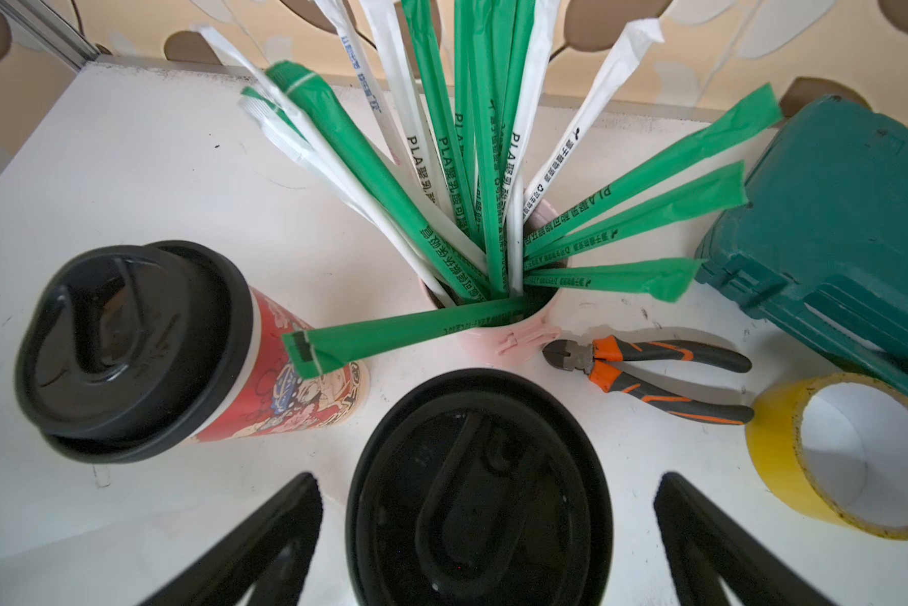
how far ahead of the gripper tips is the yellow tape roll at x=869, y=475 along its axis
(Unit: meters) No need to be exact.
roughly 0.11 meters
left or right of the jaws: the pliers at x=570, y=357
right
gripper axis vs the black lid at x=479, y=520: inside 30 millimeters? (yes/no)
yes
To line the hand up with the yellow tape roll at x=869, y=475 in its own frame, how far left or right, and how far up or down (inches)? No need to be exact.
11 inches right and 5 inches down
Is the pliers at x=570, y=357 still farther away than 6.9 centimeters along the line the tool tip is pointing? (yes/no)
yes
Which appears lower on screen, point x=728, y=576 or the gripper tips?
point x=728, y=576
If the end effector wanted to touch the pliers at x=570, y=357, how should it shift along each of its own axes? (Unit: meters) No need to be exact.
0.07 meters right, 0.08 meters down and 0.17 meters forward
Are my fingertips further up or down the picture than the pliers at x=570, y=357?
down
